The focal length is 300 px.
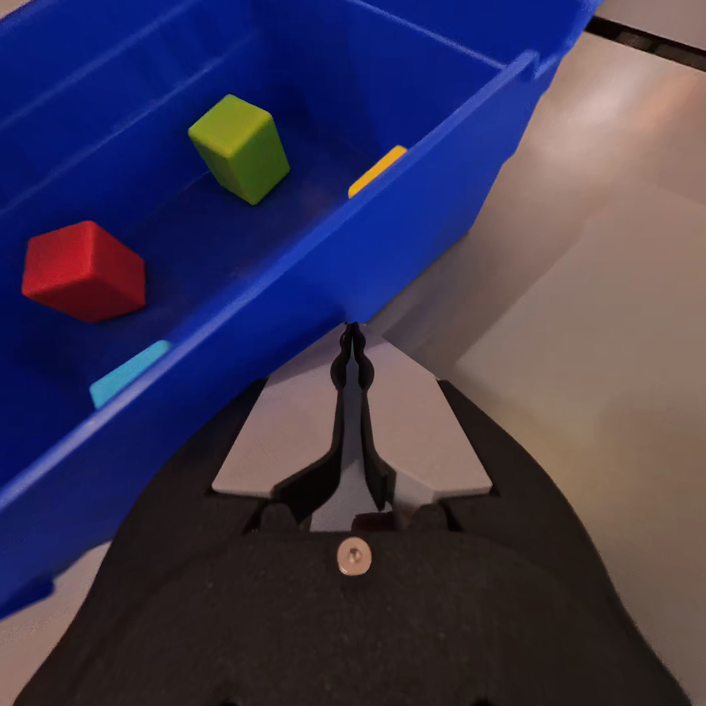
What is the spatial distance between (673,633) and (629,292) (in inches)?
6.09

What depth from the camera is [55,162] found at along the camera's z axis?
0.569 ft

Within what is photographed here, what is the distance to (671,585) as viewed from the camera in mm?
123

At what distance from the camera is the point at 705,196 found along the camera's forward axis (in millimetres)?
176

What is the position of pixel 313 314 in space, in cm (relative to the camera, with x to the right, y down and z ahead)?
(-1.4, -1.4, 10.8)

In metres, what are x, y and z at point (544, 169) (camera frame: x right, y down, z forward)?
(0.128, -0.123, 0.198)

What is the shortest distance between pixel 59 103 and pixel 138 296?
0.106 metres

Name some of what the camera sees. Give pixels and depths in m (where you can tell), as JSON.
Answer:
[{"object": "bin", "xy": [343, 260], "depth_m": 0.095}, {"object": "light blue cube", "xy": [127, 373]}, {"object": "red cube", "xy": [82, 271], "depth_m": 0.161}, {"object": "yellow cube", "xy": [376, 170]}, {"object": "green cube", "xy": [240, 149], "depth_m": 0.179}]

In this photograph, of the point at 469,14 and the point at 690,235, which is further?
the point at 690,235

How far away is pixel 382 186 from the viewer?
0.271 ft

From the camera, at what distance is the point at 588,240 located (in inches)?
6.99

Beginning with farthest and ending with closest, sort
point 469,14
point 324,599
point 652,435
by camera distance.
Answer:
1. point 652,435
2. point 469,14
3. point 324,599

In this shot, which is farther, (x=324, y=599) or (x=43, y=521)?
(x=43, y=521)

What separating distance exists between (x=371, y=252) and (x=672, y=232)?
0.634 feet

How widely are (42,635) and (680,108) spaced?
486 mm

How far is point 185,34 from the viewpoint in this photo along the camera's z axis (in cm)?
17.6

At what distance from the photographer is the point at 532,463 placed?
0.070 metres

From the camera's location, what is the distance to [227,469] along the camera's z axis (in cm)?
6.8
